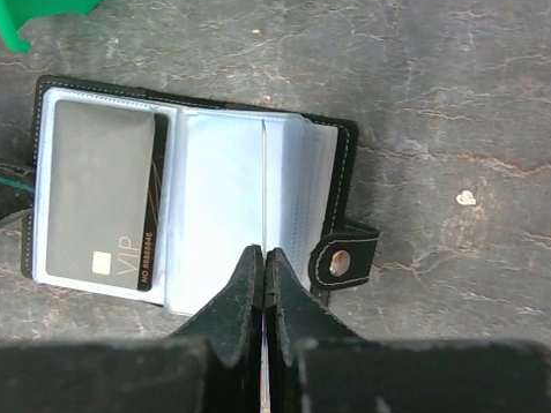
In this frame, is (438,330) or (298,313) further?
(438,330)

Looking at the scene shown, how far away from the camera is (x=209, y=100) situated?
20.7 centimetres

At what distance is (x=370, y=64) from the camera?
18.5cm

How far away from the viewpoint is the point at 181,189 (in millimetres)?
208

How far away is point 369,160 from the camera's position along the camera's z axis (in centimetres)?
19.1

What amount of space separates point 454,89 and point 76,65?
0.18 m

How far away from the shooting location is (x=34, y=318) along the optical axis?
0.26 m

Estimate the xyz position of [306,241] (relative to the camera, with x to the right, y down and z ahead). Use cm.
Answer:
(1.3, 1.5, 19.5)

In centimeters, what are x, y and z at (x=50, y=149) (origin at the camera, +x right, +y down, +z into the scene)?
(-10.6, -2.7, 21.1)

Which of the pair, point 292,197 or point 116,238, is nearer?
point 292,197

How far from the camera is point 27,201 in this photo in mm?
221

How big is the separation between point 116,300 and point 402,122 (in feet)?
0.55

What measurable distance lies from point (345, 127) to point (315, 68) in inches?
1.10

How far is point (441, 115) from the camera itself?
0.593 feet

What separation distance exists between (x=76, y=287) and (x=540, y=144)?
215 millimetres

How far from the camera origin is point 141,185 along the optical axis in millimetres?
210

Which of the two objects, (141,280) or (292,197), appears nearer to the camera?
(292,197)
